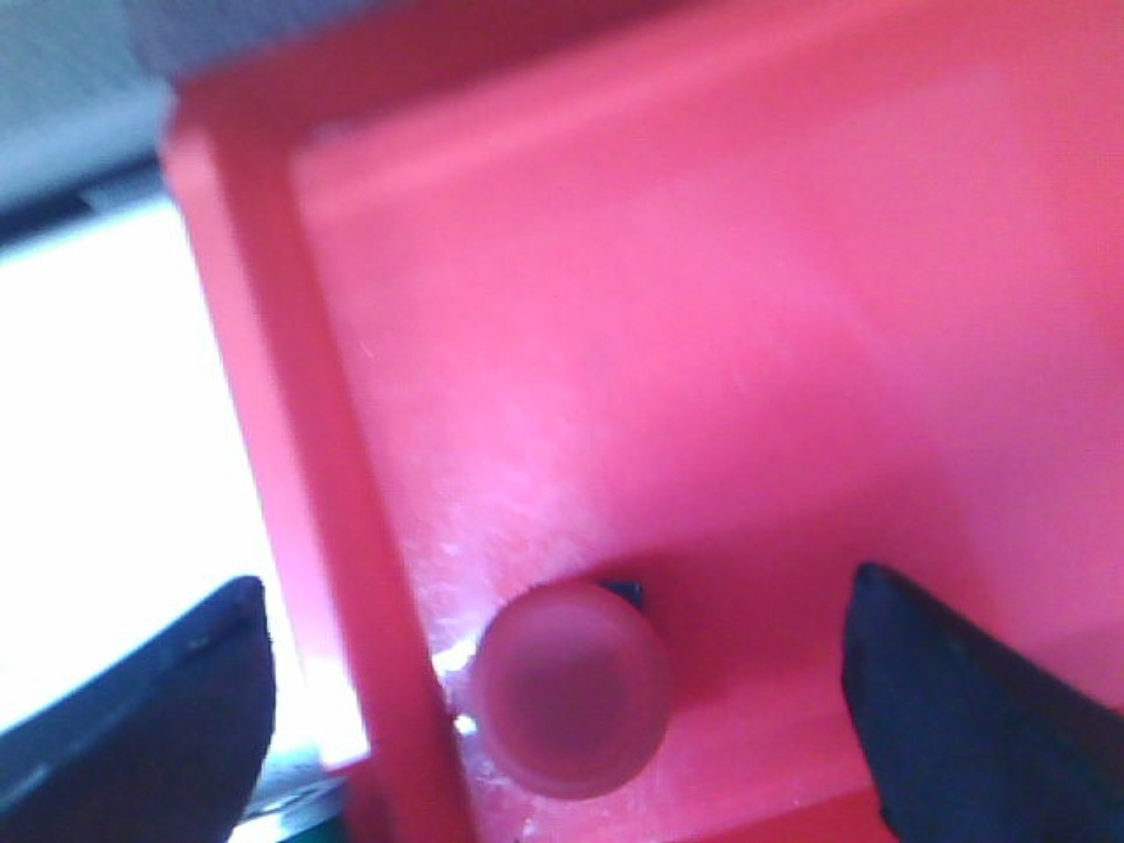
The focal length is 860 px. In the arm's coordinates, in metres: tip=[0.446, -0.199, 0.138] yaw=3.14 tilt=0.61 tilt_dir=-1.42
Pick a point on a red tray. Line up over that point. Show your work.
Red tray: pixel (715, 302)
Where the gripper would land: (603, 632)
Offset right in the image ≈ 0.029 m
Offset up in the image ≈ 0.089 m
Image right, in the arm's axes = (cos(yaw), sin(yaw)) = (cos(3.14), sin(3.14)) = (-1.000, 0.002)
Image up, in the arm's axes = (-sin(yaw), cos(yaw)) = (-0.002, -1.000)
Move = offset right × image right + offset up × image up = 0.029 × (-1.000, 0.002) + 0.089 × (-0.002, -1.000) = (-0.029, -0.089) m
Goal = tip + move = (0.446, -0.199) + (-0.029, -0.089) = (0.417, -0.288) m
Length of the move = √((-0.029)² + (-0.089)²) = 0.094 m
Lined up to begin with (within 0.02 m)? 0.094 ≥ 0.02, so no
